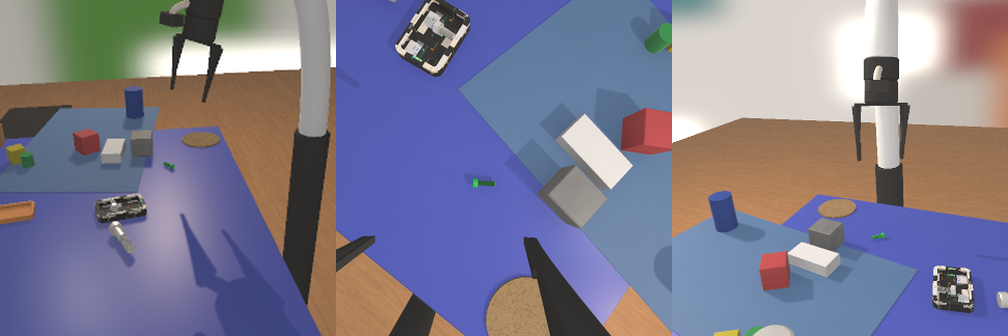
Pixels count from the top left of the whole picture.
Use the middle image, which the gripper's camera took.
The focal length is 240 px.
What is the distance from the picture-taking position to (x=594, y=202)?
286 mm

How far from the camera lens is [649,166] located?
354 millimetres

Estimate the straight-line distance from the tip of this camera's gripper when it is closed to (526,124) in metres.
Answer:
0.227

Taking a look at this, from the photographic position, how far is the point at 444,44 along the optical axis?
1.073 feet

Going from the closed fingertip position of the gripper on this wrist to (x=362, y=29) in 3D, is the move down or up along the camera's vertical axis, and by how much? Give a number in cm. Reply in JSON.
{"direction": "up", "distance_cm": 23.0}

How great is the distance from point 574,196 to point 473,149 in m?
0.145

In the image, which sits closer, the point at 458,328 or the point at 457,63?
the point at 458,328

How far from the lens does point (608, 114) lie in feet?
1.156

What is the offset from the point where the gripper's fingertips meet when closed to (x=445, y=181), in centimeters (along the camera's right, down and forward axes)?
(-4.5, -2.6, 17.0)

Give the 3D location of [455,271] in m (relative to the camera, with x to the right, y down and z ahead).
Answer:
(-0.063, 0.133, 0.305)

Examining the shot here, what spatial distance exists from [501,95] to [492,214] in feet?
0.545

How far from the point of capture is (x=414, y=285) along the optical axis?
29.7 cm

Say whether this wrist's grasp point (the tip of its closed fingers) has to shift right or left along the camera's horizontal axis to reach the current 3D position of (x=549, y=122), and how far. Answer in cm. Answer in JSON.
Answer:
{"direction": "right", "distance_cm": 9.8}

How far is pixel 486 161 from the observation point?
32.3cm

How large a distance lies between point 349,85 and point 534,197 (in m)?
0.288

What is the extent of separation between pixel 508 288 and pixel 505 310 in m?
0.028

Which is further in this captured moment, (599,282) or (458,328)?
(599,282)

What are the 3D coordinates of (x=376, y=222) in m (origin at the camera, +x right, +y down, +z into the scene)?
(-0.161, 0.069, 0.298)

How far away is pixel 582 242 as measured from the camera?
13.03 inches

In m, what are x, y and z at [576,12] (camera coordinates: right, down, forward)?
(0.111, -0.238, 0.361)

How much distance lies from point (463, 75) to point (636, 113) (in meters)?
0.245

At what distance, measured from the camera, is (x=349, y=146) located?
0.989 feet

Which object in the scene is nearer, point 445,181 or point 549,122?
point 445,181

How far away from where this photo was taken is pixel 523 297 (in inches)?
12.18

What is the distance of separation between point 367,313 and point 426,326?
30.70 inches
